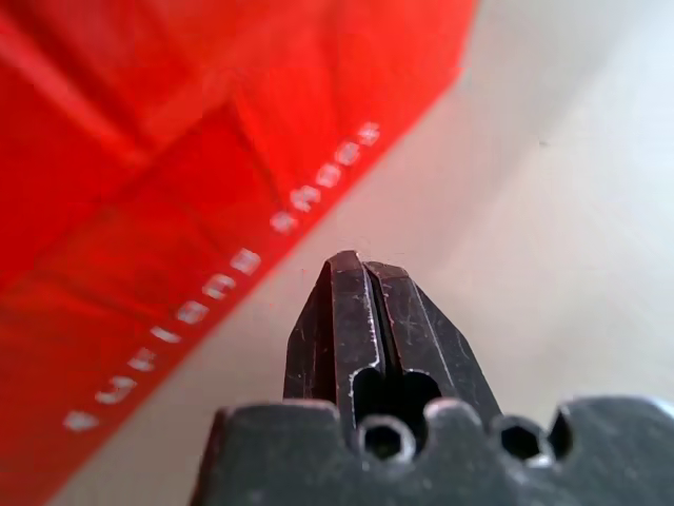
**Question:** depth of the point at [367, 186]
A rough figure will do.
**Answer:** About 0.15 metres.

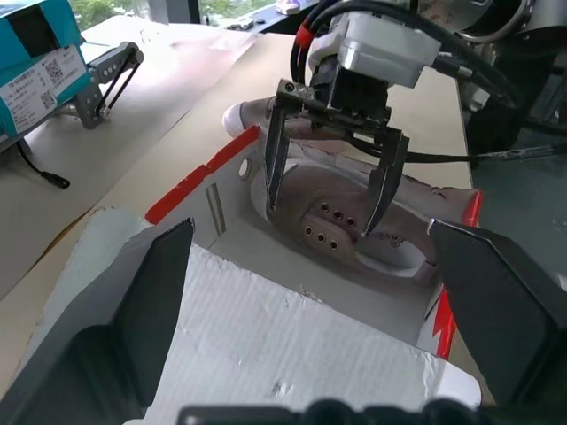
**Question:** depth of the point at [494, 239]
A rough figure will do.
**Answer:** About 0.08 metres.

